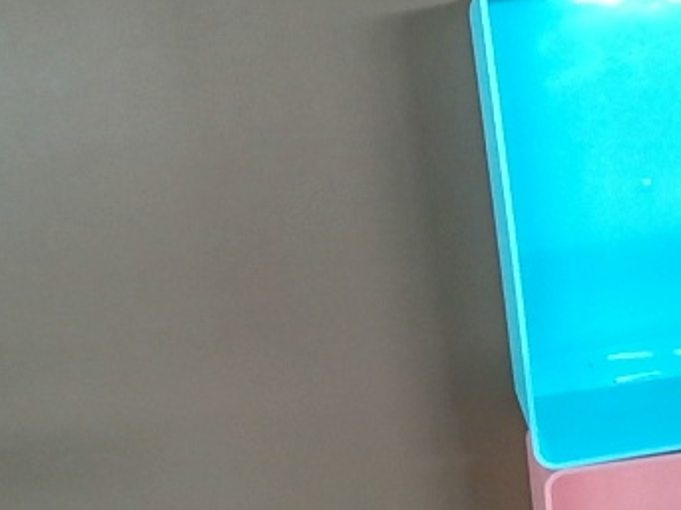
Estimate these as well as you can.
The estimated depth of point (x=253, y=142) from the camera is 21.5 in.
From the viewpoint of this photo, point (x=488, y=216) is 21.7 in away.
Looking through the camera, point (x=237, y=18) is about 20.9 in away.
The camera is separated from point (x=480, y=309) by 22.2 in.
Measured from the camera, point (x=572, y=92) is 21.2 in away.
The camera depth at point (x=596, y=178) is 21.6 in.
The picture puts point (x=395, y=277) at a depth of 22.1 in.
